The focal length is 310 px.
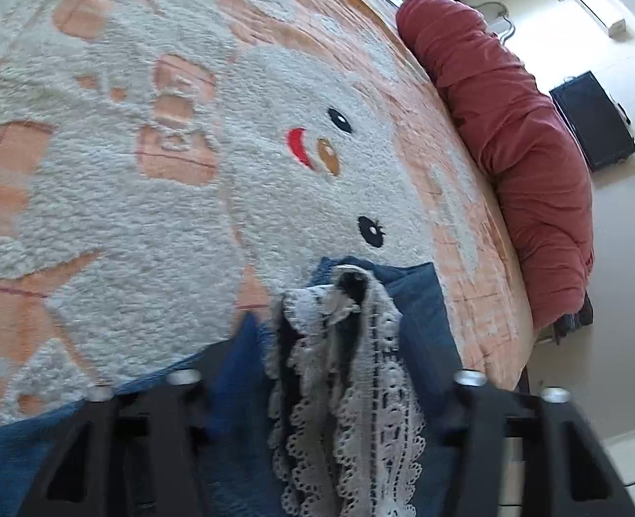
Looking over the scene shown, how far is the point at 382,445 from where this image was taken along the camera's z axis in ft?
0.314

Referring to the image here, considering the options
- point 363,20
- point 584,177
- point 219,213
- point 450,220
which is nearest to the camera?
point 219,213

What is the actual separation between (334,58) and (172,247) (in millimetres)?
311

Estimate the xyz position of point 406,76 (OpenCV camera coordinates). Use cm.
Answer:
(17.8, -36.5, 51.9)

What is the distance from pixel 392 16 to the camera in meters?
0.769

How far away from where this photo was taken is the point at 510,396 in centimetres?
6.5

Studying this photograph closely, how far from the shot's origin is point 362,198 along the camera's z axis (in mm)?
244

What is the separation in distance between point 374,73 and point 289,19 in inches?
6.84

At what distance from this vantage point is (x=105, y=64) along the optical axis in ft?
0.381

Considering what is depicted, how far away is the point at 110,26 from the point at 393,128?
340mm

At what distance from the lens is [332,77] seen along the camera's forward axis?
0.290 meters

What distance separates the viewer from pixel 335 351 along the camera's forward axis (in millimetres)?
112

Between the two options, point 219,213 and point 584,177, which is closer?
point 219,213

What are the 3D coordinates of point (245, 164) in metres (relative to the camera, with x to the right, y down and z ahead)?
(-0.043, -0.055, 0.172)

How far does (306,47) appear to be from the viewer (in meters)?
0.275

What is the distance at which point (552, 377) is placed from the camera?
70.31 inches

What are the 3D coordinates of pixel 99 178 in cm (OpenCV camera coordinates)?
(-9.8, -3.4, 10.8)

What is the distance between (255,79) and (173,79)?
0.072 meters

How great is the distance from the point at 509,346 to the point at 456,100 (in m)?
0.616

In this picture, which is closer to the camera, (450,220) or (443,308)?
(443,308)

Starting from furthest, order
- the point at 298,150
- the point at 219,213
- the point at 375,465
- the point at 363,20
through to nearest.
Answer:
the point at 363,20 → the point at 298,150 → the point at 219,213 → the point at 375,465

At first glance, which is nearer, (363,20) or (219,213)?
(219,213)
